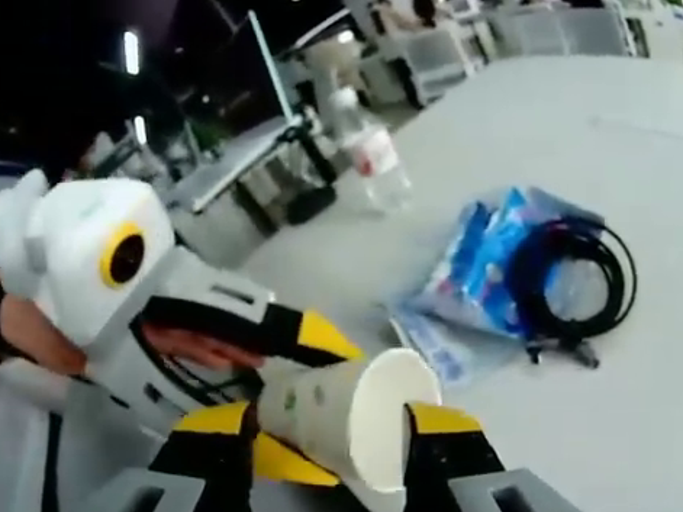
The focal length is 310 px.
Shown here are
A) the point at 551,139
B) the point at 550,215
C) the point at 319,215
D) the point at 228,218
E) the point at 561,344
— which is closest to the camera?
the point at 561,344

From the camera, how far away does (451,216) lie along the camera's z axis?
0.346 metres

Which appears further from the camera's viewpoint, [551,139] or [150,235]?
[551,139]

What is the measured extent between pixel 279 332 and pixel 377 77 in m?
4.224

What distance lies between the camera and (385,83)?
355.4 centimetres

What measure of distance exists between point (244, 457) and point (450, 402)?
164mm

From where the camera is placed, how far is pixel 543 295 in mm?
191

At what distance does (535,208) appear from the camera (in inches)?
9.47

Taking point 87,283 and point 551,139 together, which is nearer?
point 87,283

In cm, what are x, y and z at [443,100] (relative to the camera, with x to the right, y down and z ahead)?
(27.7, -41.5, 72.0)

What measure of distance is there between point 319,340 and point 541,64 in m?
1.010

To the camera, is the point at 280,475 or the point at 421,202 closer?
the point at 280,475

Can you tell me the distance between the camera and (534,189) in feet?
0.855

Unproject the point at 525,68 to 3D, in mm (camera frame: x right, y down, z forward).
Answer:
(557, -556, 668)

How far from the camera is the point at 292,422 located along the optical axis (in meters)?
0.124

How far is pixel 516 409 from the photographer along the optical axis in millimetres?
160

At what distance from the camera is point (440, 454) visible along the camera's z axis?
0.221ft

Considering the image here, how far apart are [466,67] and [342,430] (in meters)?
2.950

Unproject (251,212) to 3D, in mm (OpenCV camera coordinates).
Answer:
(-564, -279, 1877)

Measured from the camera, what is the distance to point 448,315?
0.225 meters

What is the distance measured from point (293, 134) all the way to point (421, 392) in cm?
50.3

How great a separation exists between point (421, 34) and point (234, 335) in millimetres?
2924

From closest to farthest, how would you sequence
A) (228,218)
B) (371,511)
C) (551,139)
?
(371,511), (551,139), (228,218)
